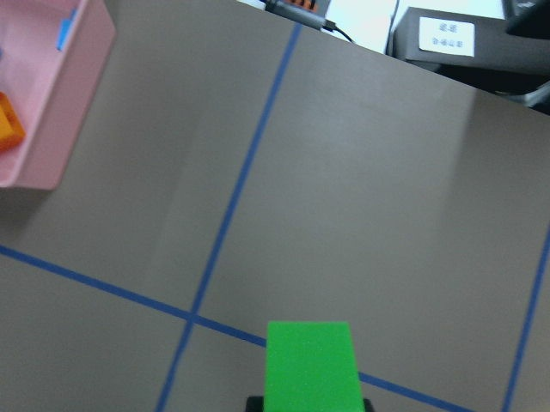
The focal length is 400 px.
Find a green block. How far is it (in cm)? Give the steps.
Position in the image: (312, 377)
Endpoints: (266, 366), (356, 366)
Apparent size = 356 - 266 = 90 px
True size ~ 3.3 cm
Distance from the camera = focal length * true size / apparent size = 400 * 3.3 / 90 = 14.7 cm
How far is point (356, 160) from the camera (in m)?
0.51
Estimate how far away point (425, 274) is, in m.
0.50
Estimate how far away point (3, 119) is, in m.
0.46
